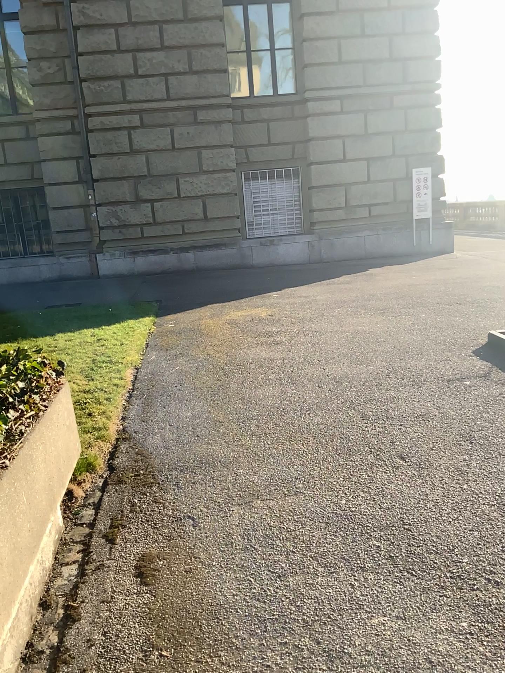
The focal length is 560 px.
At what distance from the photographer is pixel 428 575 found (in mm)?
2150

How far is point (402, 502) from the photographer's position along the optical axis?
104 inches

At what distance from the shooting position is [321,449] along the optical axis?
10.6 ft

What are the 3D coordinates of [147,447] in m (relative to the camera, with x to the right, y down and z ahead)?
(-0.64, 0.72, 3.42)

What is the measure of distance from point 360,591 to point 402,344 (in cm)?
314

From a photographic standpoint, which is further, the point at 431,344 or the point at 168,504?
the point at 431,344

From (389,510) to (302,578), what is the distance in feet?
2.00

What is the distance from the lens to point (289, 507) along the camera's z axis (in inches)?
105

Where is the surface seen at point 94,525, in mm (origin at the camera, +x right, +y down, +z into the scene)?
(-742, 932, 2648)

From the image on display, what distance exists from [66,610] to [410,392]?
2.64 meters

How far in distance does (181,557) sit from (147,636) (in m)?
0.42

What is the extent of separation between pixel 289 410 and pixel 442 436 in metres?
1.02

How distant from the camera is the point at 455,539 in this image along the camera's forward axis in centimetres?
234

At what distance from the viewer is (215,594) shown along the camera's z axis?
2.14 meters

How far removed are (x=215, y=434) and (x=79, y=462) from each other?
0.84 meters

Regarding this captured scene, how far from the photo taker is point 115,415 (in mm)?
3855

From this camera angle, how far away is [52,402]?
8.47 ft

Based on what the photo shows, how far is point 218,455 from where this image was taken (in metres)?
3.26

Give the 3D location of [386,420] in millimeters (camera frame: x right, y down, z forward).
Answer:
(851, 576, 3516)
